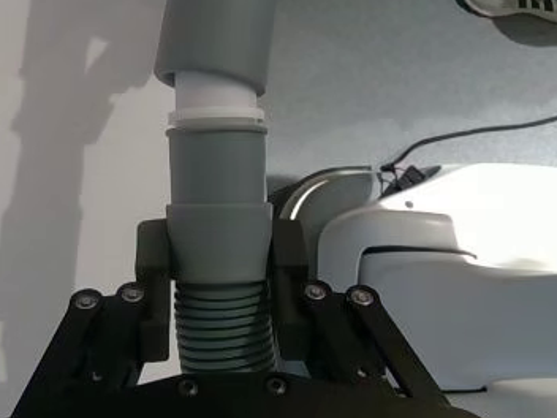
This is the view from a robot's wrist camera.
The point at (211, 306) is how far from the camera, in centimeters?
17 cm, roughly.
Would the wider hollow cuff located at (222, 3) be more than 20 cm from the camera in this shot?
no
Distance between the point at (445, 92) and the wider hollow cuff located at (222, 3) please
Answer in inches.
approx 45 in
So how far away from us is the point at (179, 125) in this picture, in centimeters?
Its depth is about 17 cm.
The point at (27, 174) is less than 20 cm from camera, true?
no
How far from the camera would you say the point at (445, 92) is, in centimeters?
The depth is 123 cm.
